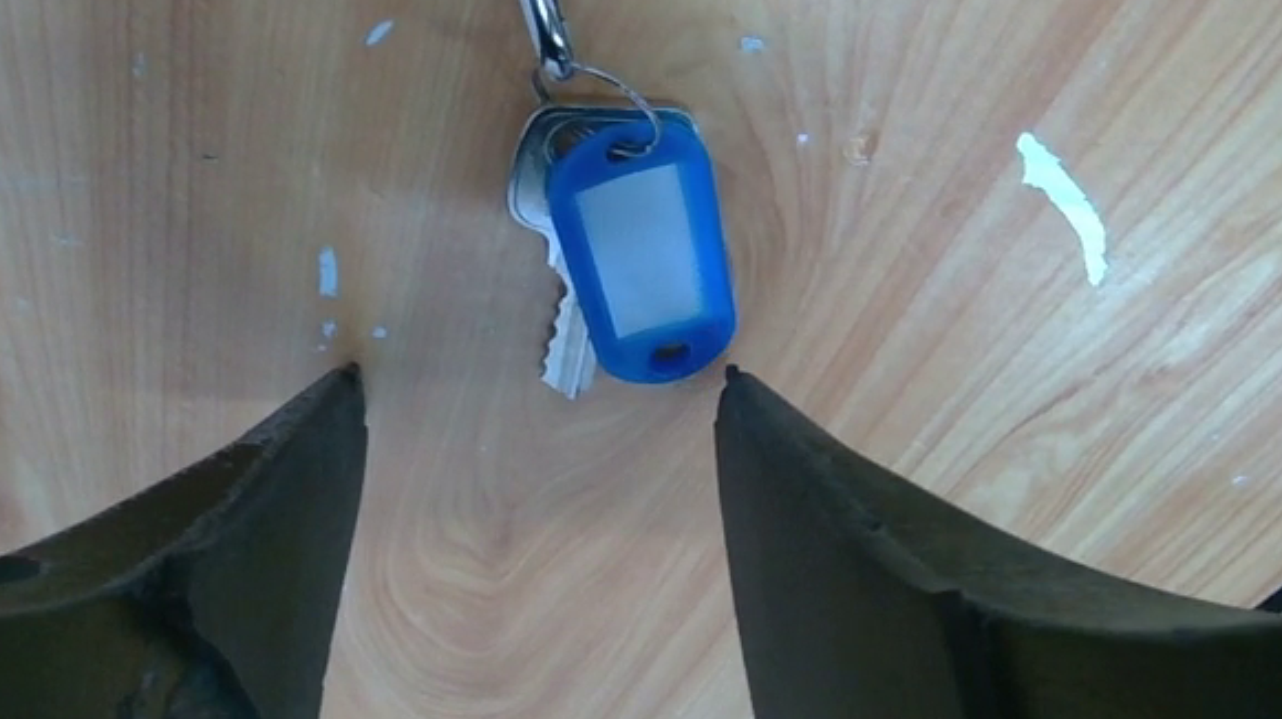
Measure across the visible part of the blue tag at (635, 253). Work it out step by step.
Actual size ≈ 2.0 cm
Edges: (568, 264), (723, 239)
Size in pixels = √((723 - 568)² + (264 - 239)²) = 157 px
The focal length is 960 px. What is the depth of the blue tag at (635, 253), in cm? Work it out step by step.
Depth = focal length · actual size / size in pixels = 960 · 2.0 / 157 = 12.2 cm
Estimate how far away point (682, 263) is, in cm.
12.3
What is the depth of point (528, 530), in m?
0.178
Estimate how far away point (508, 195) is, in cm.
12.9
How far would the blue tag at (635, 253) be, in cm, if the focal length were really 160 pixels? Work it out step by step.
Depth = focal length · actual size / size in pixels = 160 · 2.0 / 157 = 2.0 cm
